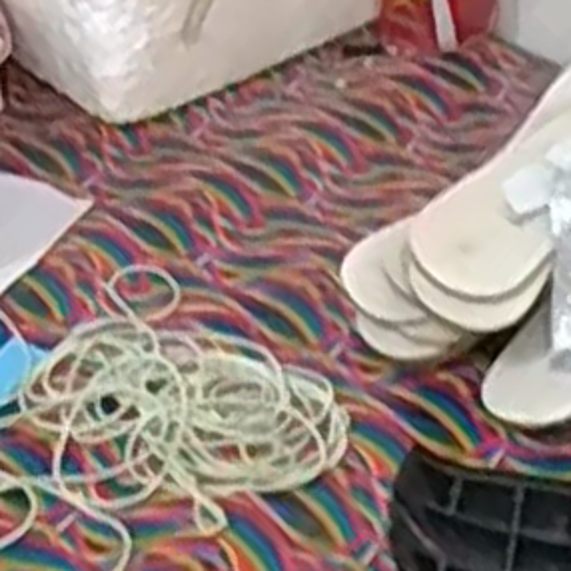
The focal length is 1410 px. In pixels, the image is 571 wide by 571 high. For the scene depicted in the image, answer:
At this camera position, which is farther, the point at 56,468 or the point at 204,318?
the point at 204,318

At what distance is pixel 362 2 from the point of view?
3.176ft

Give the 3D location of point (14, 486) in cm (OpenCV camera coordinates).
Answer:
(-12.0, 8.8, 62.3)

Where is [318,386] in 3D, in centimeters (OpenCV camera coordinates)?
(1.6, 4.8, 67.5)

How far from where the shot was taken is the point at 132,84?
85.6 centimetres

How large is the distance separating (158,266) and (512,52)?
0.324m

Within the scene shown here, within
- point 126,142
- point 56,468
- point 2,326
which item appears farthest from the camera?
point 126,142

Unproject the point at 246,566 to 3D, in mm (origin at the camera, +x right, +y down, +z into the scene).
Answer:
(-16, 116, 587)

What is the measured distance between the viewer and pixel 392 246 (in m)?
0.689

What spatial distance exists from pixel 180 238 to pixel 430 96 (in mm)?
220

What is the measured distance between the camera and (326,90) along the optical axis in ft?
2.968

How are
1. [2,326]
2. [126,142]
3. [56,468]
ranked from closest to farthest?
1. [56,468]
2. [2,326]
3. [126,142]

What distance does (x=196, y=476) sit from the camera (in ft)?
2.054

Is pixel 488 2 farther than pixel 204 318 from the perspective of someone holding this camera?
Yes

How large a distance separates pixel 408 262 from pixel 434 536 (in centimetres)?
16.3

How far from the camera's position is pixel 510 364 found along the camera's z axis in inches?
26.48

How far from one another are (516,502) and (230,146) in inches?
13.99

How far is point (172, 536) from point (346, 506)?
7.7 centimetres

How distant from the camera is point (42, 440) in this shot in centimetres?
64.6

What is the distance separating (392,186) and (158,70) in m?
0.164

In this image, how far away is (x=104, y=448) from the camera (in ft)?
2.107

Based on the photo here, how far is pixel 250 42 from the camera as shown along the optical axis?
901 millimetres

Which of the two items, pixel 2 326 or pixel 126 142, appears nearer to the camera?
pixel 2 326
